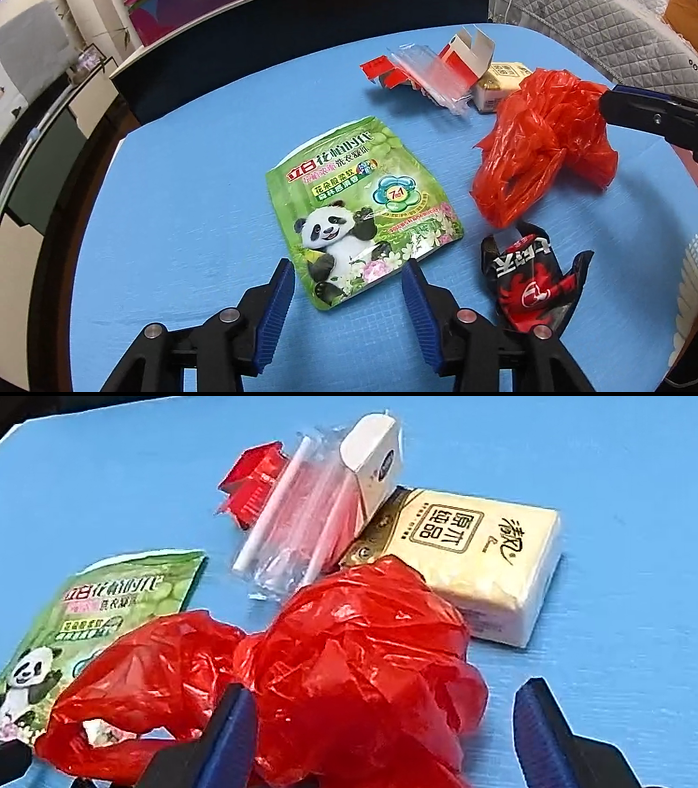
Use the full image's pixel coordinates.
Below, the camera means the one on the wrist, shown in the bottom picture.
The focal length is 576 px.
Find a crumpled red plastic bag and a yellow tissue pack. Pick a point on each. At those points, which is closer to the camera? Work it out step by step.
Crumpled red plastic bag: at (348, 692), depth ≈ 12.4 cm
Yellow tissue pack: at (469, 552), depth ≈ 20.2 cm
Compare the depths: 12.4 < 20.2
Answer: crumpled red plastic bag
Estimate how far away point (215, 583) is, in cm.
26.0
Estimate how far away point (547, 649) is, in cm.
19.7
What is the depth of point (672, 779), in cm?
15.2
